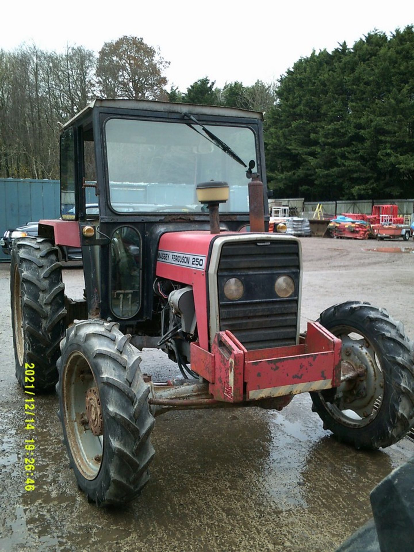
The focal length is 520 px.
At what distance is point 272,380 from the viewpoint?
120 inches

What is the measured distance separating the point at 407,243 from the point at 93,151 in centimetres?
2163

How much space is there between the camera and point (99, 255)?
13.6 ft

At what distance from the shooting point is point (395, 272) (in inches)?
539

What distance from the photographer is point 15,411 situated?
4.55m

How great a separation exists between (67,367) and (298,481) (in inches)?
65.8

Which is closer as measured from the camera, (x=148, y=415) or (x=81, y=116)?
(x=148, y=415)

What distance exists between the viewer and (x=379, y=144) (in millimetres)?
34062

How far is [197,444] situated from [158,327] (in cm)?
104

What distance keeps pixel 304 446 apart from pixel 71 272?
36.0ft

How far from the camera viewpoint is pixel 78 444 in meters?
3.32

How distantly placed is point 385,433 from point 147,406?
1664 mm

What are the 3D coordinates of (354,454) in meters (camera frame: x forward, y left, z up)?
(3.74, -1.06, -1.28)

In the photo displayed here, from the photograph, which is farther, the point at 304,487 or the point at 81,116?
the point at 81,116

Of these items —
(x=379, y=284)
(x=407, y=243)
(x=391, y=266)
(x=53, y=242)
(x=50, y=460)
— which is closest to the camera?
(x=50, y=460)

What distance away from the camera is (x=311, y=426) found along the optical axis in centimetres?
428

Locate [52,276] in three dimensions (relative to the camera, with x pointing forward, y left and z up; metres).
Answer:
(4.46, 1.32, 0.00)

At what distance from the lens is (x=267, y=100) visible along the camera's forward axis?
4525cm

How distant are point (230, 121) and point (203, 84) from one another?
41338 mm

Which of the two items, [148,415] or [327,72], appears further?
[327,72]

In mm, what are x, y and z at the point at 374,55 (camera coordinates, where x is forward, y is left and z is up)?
(38062, -12224, 16155)

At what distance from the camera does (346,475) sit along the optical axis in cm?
345

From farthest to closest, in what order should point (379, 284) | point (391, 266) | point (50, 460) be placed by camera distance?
point (391, 266), point (379, 284), point (50, 460)
